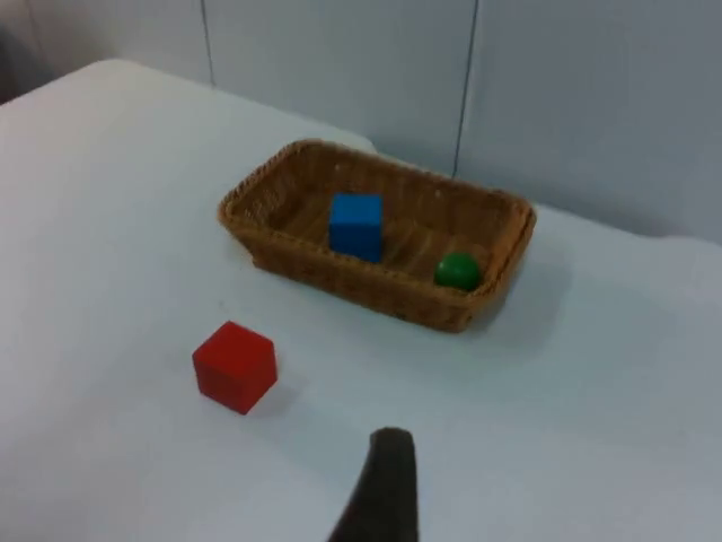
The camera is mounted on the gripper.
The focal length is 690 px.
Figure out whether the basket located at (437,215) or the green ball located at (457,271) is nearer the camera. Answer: The green ball.
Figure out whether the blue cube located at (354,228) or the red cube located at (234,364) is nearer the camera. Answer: The red cube.
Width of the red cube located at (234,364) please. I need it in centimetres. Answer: Around 7 cm.
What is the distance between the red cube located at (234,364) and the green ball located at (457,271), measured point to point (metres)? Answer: Around 0.23 m.
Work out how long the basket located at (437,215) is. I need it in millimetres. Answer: Around 302 mm.
